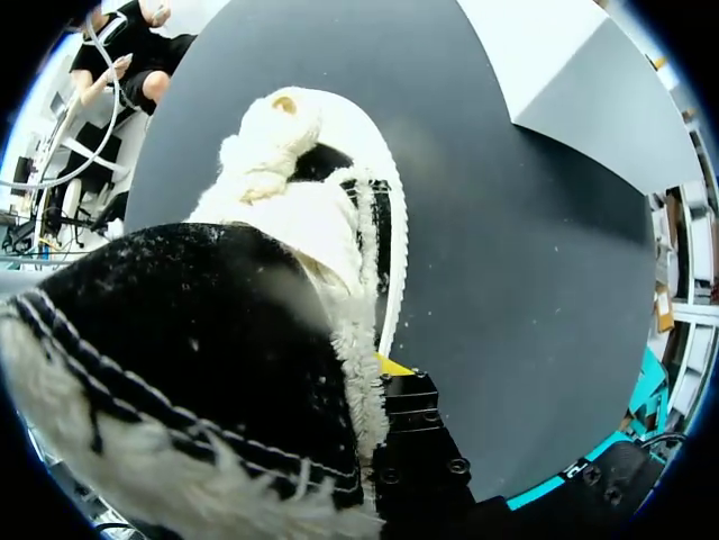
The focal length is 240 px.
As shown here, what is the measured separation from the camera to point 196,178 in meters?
0.15

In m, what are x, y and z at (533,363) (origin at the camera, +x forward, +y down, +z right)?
(0.136, 0.074, 0.132)

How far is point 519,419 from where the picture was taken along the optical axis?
13.5 centimetres

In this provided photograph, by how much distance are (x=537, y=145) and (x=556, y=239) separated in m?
0.08

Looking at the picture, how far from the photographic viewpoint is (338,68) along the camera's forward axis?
14.5 centimetres

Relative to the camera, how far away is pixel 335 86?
14.4cm

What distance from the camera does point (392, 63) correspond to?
0.14 m

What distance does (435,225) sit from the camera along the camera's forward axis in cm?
14.0

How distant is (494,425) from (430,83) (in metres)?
0.28

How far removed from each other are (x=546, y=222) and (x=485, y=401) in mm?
141

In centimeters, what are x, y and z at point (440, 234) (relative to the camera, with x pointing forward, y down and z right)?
(14.0, -2.0, 5.0)

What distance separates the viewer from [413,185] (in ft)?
0.46

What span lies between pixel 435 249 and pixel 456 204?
3.3 cm

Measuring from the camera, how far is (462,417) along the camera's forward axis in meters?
0.14

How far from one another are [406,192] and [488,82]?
0.14 meters

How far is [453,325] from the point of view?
0.14 m

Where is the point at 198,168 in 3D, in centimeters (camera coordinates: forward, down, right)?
(14.7, -8.0, -13.0)

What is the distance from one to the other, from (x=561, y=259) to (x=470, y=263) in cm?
8.7
